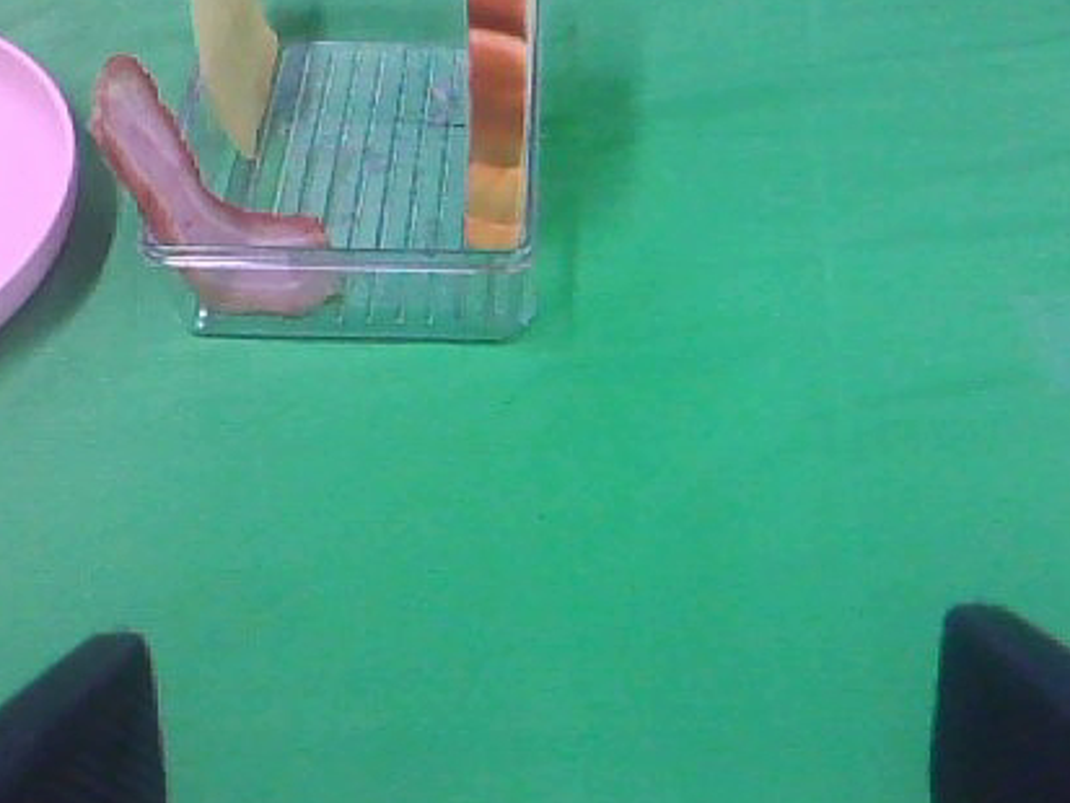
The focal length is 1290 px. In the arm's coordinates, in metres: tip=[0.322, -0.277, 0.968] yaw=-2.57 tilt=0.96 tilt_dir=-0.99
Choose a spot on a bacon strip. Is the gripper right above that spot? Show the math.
Bacon strip: pixel (136, 133)
Going straight down, the gripper lands: below the image
Gap right in the image ≈ -0.127 m
Gap up in the image ≈ 0.268 m
Image right, in the arm's axes = (cos(yaw), sin(yaw)) = (cos(-2.57), sin(-2.57)) = (-0.841, -0.541)
Image up, in the arm's axes = (-sin(yaw), cos(yaw)) = (0.541, -0.841)
Move = gap right · image right + gap up · image up = -0.127 · (-0.841, -0.541) + 0.268 · (0.541, -0.841) = (0.252, -0.157) m
New position = tip + move = (0.322, -0.277) + (0.252, -0.157) = (0.574, -0.434) m
Distance to move = √(0.252² + (-0.157)²) = 0.297 m
Lined up (within 0.02 m)? 0.297 ≥ 0.02, so no
